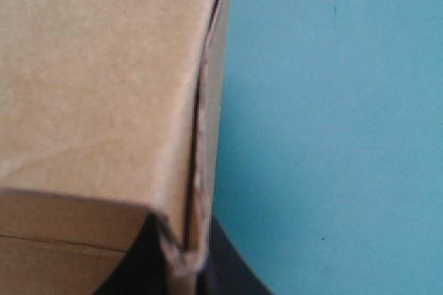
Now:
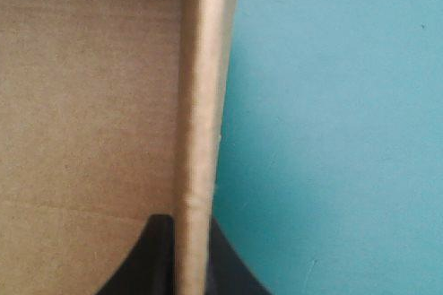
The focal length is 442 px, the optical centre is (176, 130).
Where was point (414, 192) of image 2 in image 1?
[308, 128]
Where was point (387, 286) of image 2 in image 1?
[274, 203]
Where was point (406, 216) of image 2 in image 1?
[298, 147]
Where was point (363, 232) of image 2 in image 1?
[261, 157]
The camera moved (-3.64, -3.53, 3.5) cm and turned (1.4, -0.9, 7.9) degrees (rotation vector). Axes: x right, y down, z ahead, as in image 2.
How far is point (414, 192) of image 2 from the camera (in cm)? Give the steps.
Match in image 1: (308, 128)
Lens distortion: small
Without the rotation = (308, 128) rotated by (-1.4, 0.9, -7.9) degrees = (315, 120)
Parallax in x = 315 - 414 = -99 px
Pixels from centre = 315 - 176 = 139 px
Depth = (focal length * move right - pixels from centre * move ahead) / parallax = (442 * (-3.64) - 139 * 3.5) / (-99) = (-1608.88 - 486.5) / (-99) = -2095.38 / (-99) = 21.2 cm
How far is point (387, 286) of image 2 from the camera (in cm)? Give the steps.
Match in image 1: (274, 203)
Lens distortion: small
Without the rotation = (274, 203) rotated by (-1.4, 0.9, -7.9) degrees = (292, 200)
Parallax in x = 292 - 387 = -95 px
Pixels from centre = 292 - 176 = 116 px
Depth = (focal length * move right - pixels from centre * move ahead) / parallax = (442 * (-3.64) - 116 * 3.5) / (-95) = (-1608.88 - 406) / (-95) = -2014.88 / (-95) = 21.2 cm
